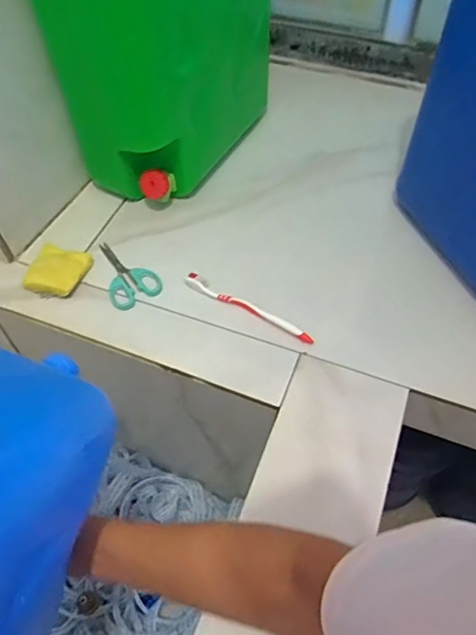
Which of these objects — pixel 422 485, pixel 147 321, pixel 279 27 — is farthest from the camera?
pixel 422 485

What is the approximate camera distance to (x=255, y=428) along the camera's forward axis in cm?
75.1

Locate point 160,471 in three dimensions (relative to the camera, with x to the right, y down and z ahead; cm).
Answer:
(-13.2, 26.1, 84.9)

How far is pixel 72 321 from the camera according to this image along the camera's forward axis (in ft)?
2.033

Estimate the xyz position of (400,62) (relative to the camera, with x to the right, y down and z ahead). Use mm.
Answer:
(281, -442, 845)

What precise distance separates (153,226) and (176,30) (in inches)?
11.09

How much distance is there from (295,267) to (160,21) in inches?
16.83

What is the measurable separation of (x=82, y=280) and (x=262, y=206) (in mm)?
317

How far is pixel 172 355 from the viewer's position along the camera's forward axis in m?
0.619

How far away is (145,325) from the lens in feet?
2.054

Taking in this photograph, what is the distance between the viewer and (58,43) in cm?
55.6

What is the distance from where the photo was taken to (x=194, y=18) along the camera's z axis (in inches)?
21.69

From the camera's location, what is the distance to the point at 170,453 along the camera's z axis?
85.9 centimetres

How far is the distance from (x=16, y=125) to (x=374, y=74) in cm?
61.8

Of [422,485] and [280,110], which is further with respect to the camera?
[422,485]

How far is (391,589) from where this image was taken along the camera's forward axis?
248 millimetres

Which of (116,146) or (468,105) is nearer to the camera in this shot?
(468,105)

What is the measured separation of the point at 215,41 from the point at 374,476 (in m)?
0.530

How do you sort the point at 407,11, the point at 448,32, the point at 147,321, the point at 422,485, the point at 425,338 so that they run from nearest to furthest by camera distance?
the point at 448,32 → the point at 147,321 → the point at 425,338 → the point at 407,11 → the point at 422,485

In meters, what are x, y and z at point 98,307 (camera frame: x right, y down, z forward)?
(-0.175, -0.012, 0.625)

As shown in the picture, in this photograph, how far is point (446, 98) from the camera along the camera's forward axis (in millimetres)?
542

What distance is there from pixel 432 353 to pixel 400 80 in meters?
0.495

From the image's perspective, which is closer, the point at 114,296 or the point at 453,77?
the point at 453,77
